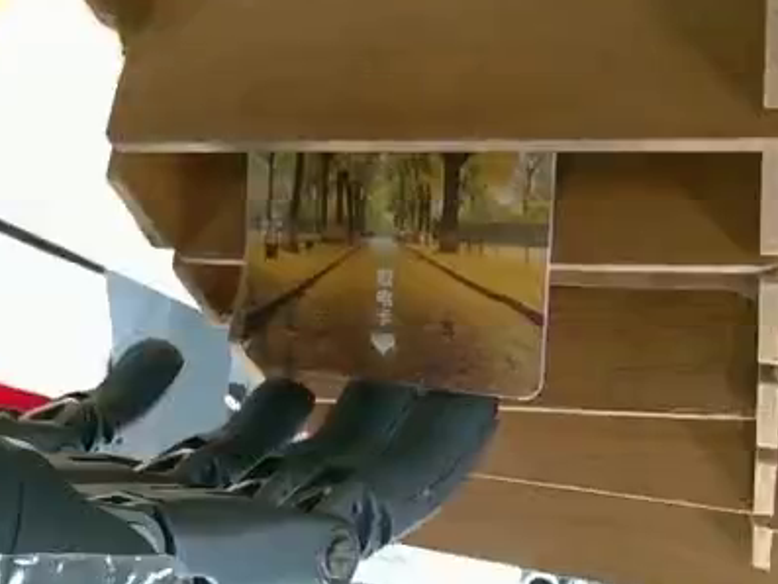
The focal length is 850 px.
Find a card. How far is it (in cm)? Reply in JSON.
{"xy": [396, 253], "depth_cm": 14.0}
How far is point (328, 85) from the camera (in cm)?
12.6
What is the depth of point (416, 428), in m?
0.142
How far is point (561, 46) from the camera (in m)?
0.112
